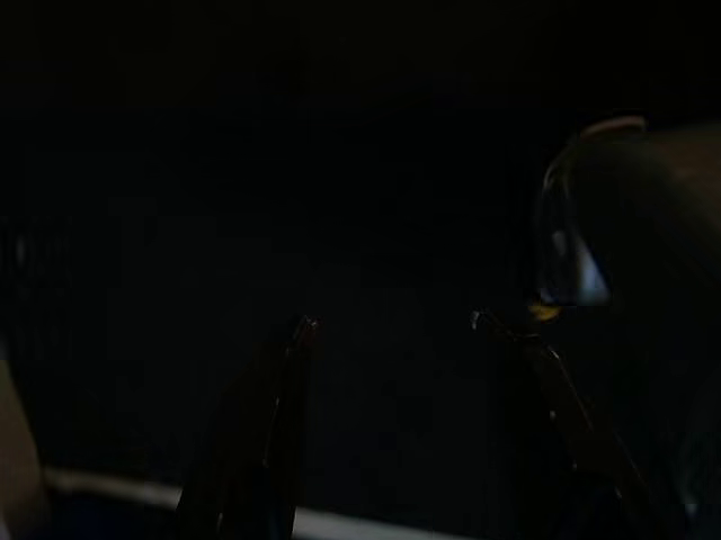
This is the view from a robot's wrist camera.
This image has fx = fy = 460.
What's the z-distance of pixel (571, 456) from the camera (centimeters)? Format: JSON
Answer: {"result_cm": 6.7}
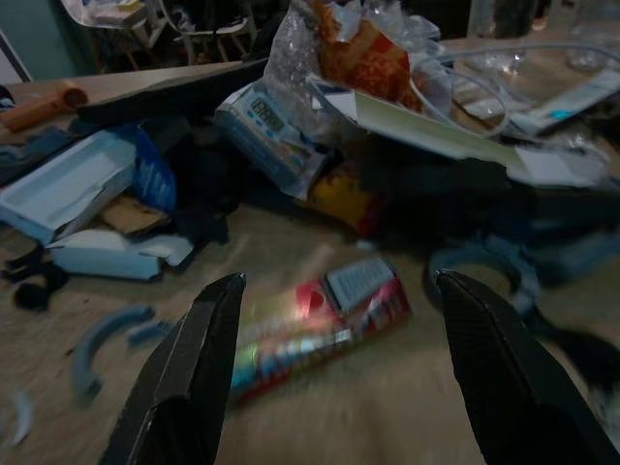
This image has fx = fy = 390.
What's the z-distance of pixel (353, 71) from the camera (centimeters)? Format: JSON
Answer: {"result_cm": 28.1}
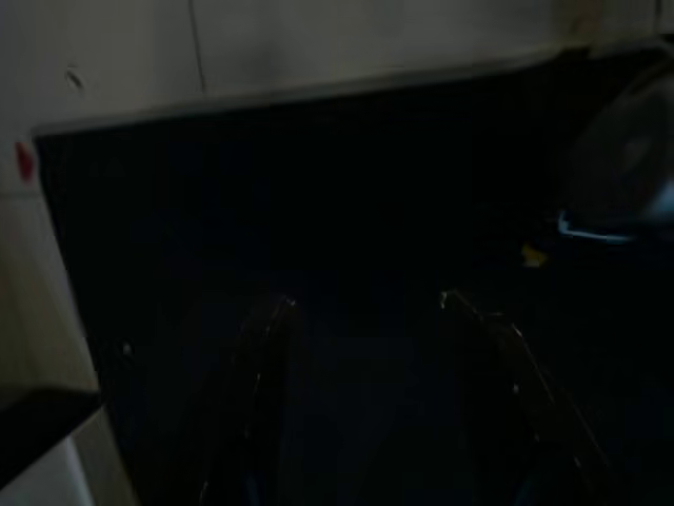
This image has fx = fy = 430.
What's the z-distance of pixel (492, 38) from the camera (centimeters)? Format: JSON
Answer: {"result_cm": 49.8}
